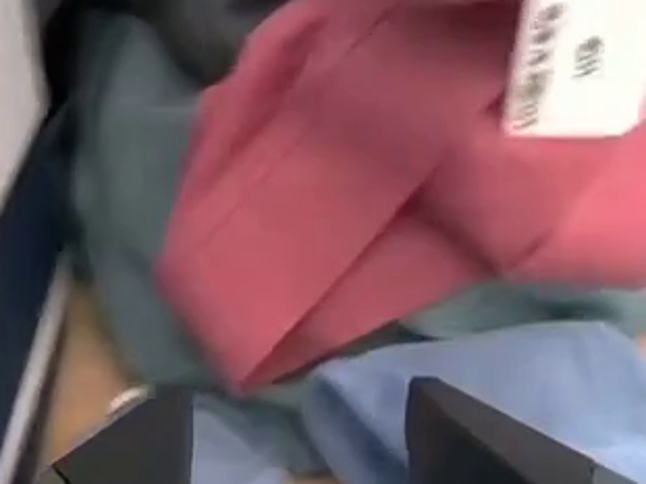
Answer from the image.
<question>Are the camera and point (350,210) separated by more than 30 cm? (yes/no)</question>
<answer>no</answer>
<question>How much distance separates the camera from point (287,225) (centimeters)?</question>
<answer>It's 21.0 cm away.</answer>
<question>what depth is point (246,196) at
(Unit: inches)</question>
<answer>The depth is 8.4 in.</answer>
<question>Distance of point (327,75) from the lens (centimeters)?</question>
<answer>Depth: 20.4 cm.</answer>
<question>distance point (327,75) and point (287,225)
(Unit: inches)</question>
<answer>I'd say 1.8 in.</answer>
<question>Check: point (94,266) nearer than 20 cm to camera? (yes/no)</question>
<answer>no</answer>
